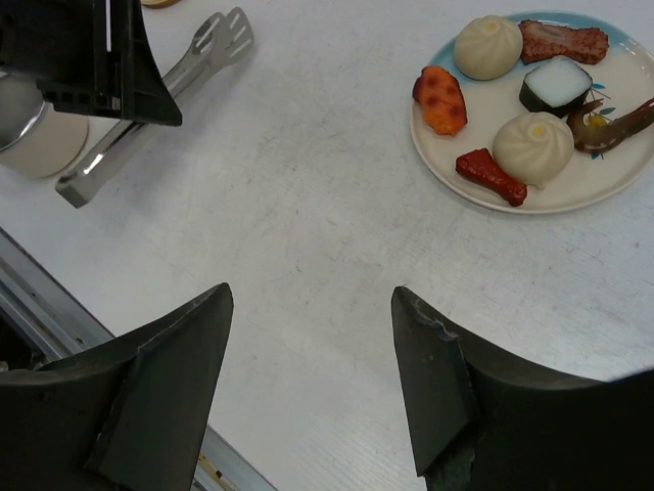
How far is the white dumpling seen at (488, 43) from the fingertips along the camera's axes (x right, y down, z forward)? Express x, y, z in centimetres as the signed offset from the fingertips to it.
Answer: (14.9, -20.0, 20.0)
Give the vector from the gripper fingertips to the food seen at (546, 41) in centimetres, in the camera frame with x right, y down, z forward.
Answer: (20.7, -20.9, 21.3)
